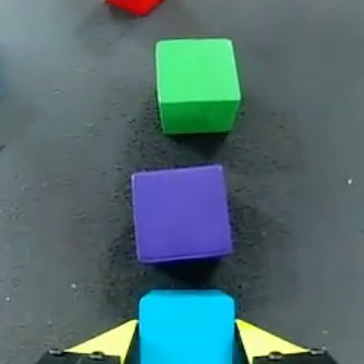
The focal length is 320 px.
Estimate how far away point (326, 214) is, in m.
0.132
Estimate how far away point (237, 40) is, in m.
0.150
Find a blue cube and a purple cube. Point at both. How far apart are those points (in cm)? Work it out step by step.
Blue cube: pixel (185, 339), depth: about 9.9 cm
Purple cube: pixel (182, 214), depth: about 10.1 cm
Gap in the image plane: about 4.1 cm
Depth gap = 10.1 - 9.9 = 0.2 cm
Distance = sqrt(gap in the image plane^2 + depth gap^2) = sqrt(4.1^2 + 0.2^2) = 4.1 cm
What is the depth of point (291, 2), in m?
0.157
